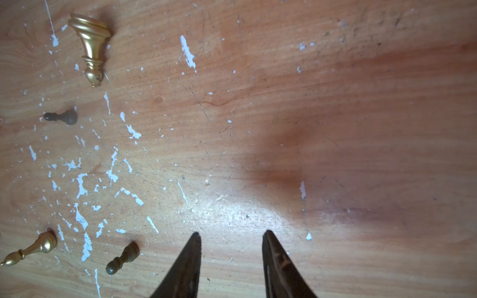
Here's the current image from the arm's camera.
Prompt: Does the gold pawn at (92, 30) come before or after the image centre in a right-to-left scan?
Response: after

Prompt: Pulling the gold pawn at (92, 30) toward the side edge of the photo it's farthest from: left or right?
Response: right

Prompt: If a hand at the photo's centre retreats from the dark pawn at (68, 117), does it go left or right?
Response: right

